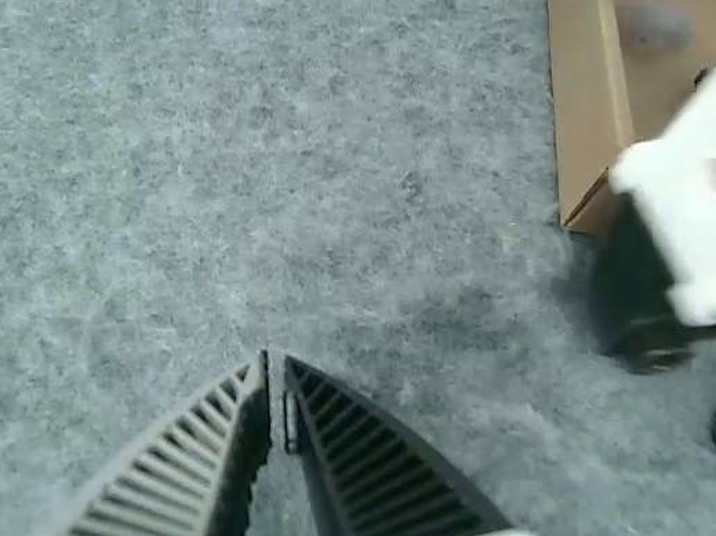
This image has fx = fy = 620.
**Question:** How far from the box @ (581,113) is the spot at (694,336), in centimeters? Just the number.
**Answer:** 9.8

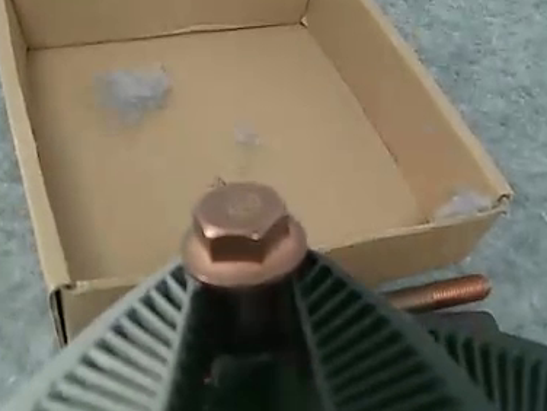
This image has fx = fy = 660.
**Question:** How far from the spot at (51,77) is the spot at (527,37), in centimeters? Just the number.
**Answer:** 24.5

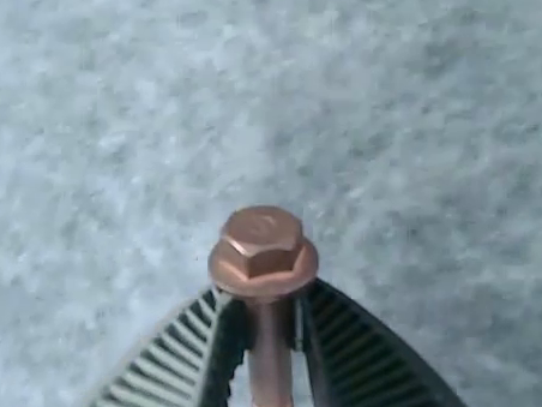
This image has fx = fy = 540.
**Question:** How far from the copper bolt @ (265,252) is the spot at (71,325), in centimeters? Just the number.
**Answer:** 8.8

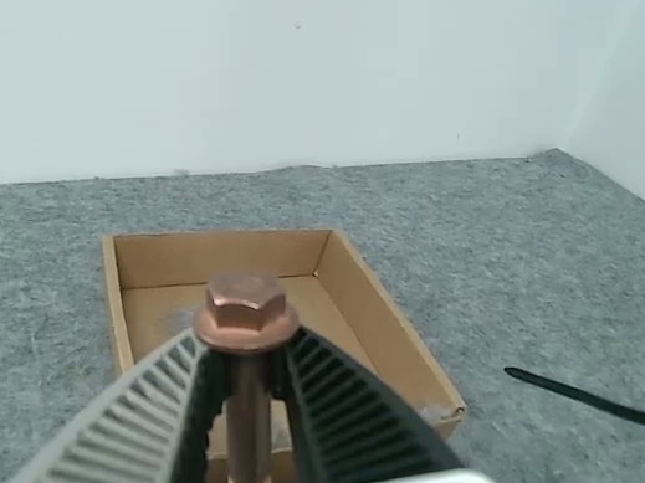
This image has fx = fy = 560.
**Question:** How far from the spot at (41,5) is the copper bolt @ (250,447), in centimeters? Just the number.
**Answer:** 33.9

